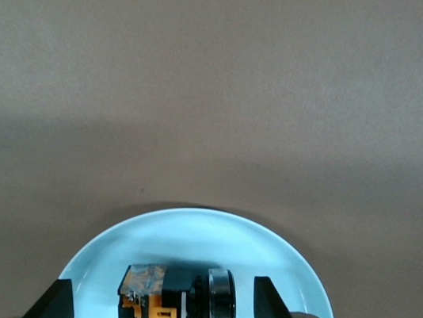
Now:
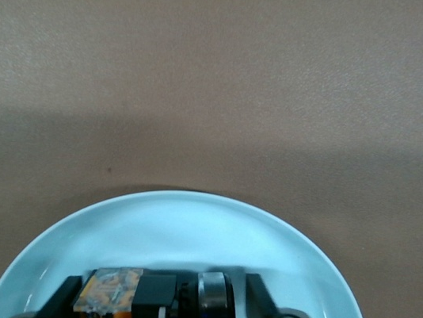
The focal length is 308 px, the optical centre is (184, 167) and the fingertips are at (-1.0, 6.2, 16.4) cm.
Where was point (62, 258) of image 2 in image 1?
[103, 258]
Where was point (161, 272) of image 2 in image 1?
[179, 267]
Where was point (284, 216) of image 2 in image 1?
[274, 227]
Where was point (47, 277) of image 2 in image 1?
[92, 271]
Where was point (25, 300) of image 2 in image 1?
[76, 287]
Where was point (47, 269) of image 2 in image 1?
[91, 266]
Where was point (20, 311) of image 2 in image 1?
[73, 295]
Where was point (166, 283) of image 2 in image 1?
[185, 275]
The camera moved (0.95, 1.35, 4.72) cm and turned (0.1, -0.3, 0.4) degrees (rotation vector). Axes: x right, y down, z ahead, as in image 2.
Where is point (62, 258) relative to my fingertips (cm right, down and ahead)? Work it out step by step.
Same point in image 1: (103, 258)
Lens distortion: small
With the camera's turn undone = (103, 258) rotated by (-0.1, 0.3, -0.4) degrees = (105, 259)
Parallax in x = 105 − 62 = 43 px
Pixels from centre = 105 − 184 = -79 px
Depth = (focal length × move right − pixels from centre × move ahead) ÷ parallax = (308 × 0.95 − (-79) × 4.72) ÷ 43 = (292.6 − (-372.88)) ÷ 43 = 665.48 ÷ 43 = 15.5 cm
Right of the camera = (x − centre x) × depth ÷ focal length = (62 − 184) × 15.5 ÷ 308 = -6.1 cm
Down from the camera = (y − centre y) × depth ÷ focal length = (258 − 167) × 15.5 ÷ 308 = 4.6 cm
Offset = (right, down, depth) − fingertips = (-6.1, 4.6, 15.5) − (-1.0, 6.2, 16.4) = (-5.1, -1.6, -0.9) cm
Between the fingers? no
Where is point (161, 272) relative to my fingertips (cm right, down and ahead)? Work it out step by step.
Same point in image 1: (179, 267)
Lens distortion: small
With the camera's turn undone = (179, 267) rotated by (-0.1, 0.3, -0.4) degrees = (181, 268)
Parallax in x = 181 − 161 = 20 px
Pixels from centre = 181 − 184 = -3 px
Depth = (focal length × move right − pixels from centre × move ahead) ÷ parallax = (308 × 0.95 − (-3) × 4.72) ÷ 20 = (292.6 − (-14.16)) ÷ 20 = 306.76 ÷ 20 = 15.3 cm
Right of the camera = (x − centre x) × depth ÷ focal length = (161 − 184) × 15.3 ÷ 308 = -1.1 cm
Down from the camera = (y − centre y) × depth ÷ focal length = (272 − 167) × 15.3 ÷ 308 = 5.2 cm
Offset = (right, down, depth) − fingertips = (-1.1, 5.2, 15.3) − (-1.0, 6.2, 16.4) = (-0.1, -1.0, -1.1) cm
Between the fingers? maybe
